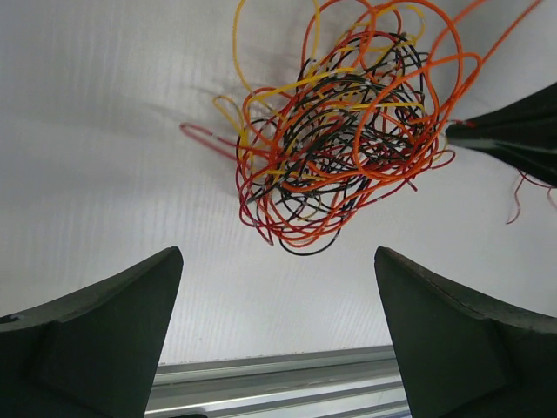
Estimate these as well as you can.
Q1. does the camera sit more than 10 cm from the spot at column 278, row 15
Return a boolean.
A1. true

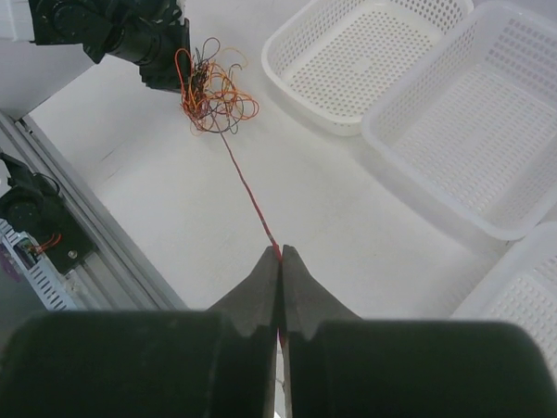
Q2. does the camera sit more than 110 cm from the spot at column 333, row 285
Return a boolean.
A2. false

